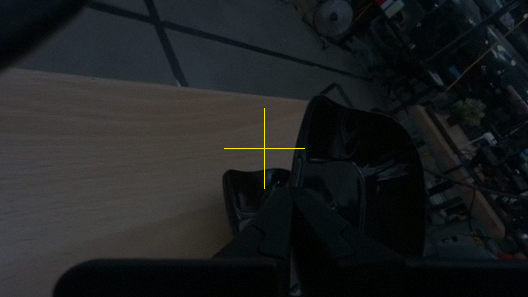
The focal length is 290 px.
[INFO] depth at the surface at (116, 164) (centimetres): 14.2
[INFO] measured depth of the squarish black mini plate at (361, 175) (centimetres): 14.9
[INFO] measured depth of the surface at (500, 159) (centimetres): 130.8
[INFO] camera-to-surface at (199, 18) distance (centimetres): 227.1
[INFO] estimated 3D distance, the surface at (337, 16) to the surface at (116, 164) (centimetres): 417.4
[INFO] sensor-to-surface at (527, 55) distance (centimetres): 315.4
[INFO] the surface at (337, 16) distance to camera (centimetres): 379.1
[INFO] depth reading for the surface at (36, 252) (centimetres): 10.4
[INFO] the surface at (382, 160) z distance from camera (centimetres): 15.1
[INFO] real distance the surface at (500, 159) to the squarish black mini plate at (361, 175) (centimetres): 155.6
